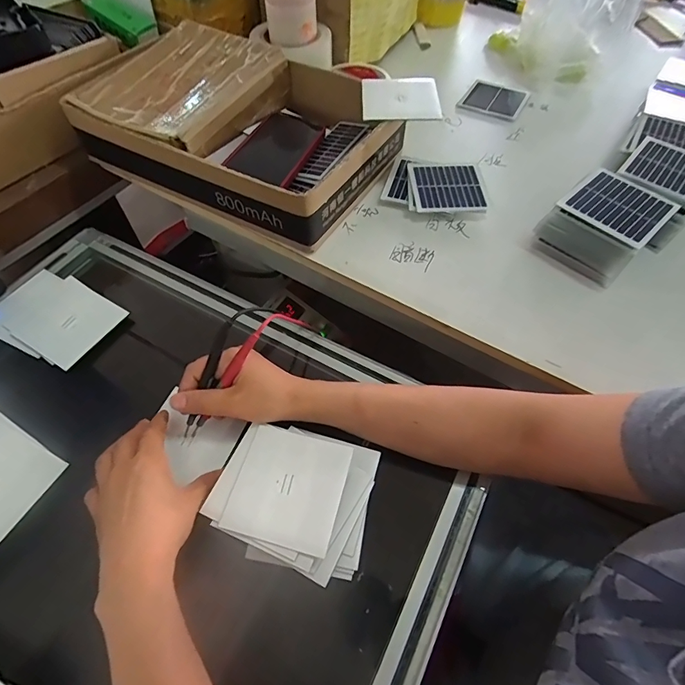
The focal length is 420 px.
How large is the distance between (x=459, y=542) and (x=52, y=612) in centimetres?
39.3

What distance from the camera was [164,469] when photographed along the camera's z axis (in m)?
0.34

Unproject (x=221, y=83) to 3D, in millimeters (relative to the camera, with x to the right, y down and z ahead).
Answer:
(-148, -318, 513)

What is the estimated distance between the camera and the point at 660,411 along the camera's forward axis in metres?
0.27

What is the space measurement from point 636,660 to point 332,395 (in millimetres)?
250

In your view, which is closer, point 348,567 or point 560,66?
point 348,567

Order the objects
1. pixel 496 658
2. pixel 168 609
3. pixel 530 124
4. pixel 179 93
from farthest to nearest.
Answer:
1. pixel 530 124
2. pixel 179 93
3. pixel 496 658
4. pixel 168 609

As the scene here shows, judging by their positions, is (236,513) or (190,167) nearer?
(236,513)

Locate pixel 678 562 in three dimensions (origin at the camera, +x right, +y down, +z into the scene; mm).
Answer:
(170, 111, 216)

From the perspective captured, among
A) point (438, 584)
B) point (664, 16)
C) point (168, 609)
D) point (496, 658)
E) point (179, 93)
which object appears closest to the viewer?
point (168, 609)

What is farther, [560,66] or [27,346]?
[560,66]

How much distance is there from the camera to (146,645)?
251 mm

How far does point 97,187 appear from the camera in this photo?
58.2 cm

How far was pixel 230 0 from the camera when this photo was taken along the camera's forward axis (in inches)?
24.65

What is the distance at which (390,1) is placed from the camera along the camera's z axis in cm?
61.1

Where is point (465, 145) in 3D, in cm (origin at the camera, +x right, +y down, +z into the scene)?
(18.2, -29.2, 62.2)

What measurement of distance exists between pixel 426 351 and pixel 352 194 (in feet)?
0.74

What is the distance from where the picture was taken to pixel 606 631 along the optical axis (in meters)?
0.24

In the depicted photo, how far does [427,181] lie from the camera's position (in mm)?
509

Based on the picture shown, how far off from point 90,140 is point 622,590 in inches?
26.66

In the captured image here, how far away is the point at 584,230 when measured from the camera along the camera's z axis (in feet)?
1.40

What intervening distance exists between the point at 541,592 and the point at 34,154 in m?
0.80

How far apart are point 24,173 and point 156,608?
0.55 m
